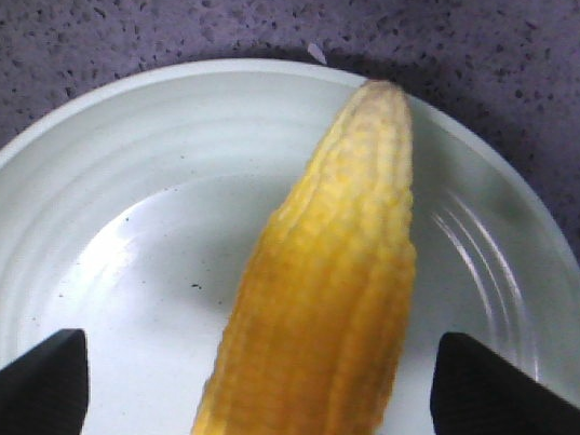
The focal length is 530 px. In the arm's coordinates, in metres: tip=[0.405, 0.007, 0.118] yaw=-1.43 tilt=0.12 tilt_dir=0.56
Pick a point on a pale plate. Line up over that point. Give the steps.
Pale plate: pixel (111, 223)
Where the gripper would land: (267, 370)
Offset right in the picture ≈ -0.051 m
Offset up in the picture ≈ 0.019 m
Picture right, in the arm's axes = (cos(yaw), sin(yaw)) = (cos(-1.43), sin(-1.43)) = (0.140, -0.990)
Picture up, in the arm's axes = (-sin(yaw), cos(yaw)) = (0.990, 0.140)
Move = offset right * picture right + offset up * picture up = -0.051 * (0.140, -0.990) + 0.019 * (0.990, 0.140) = (0.012, 0.053) m
New position = tip + move = (0.405, 0.007) + (0.012, 0.053) = (0.417, 0.060) m
Distance to move = sqrt(0.012^2 + 0.053^2) = 0.054 m
Already lined up (within 0.02 m)? 0.054 >= 0.02, so no
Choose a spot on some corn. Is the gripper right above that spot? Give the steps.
Corn: pixel (299, 385)
Where the gripper would land: (267, 370)
Offset right in the picture ≈ 0.007 m
Offset up in the picture ≈ 0.000 m
Picture right, in the arm's axes = (cos(yaw), sin(yaw)) = (cos(-1.43), sin(-1.43)) = (0.140, -0.990)
Picture up, in the arm's axes = (-sin(yaw), cos(yaw)) = (0.990, 0.140)
Move = offset right * picture right + offset up * picture up = 0.007 * (0.140, -0.990) + 0.000 * (0.990, 0.140) = (0.001, -0.007) m
New position = tip + move = (0.405, 0.007) + (0.001, -0.007) = (0.406, 0.000) m
Distance to move = sqrt(0.001^2 + (-0.007)^2) = 0.007 m
Lined up (within 0.02 m)? 0.007 < 0.02, so yes
